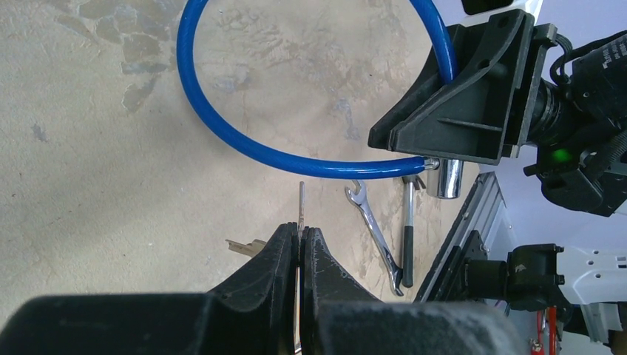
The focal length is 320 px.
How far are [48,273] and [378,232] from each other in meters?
0.321

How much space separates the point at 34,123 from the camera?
191mm

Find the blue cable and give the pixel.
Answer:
[243,141]

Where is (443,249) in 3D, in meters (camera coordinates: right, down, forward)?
(0.208, 0.115, 0.527)

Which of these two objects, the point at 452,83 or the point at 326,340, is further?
the point at 452,83

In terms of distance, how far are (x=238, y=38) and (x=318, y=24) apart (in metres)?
0.126

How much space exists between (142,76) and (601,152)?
373 mm

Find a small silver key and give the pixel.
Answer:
(302, 209)

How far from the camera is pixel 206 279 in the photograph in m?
0.249

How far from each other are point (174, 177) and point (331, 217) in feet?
0.570

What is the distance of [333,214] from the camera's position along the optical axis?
0.358 metres

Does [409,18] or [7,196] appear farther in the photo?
[409,18]

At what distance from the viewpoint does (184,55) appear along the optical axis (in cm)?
22.7

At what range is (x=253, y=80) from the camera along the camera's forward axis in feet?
1.013

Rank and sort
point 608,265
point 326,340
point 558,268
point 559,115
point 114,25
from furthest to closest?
1. point 558,268
2. point 608,265
3. point 559,115
4. point 114,25
5. point 326,340

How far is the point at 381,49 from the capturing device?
19.01 inches

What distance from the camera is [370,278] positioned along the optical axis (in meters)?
0.386

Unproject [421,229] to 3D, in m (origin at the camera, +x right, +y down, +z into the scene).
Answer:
(0.159, 0.076, 0.489)

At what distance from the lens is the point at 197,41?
0.274m
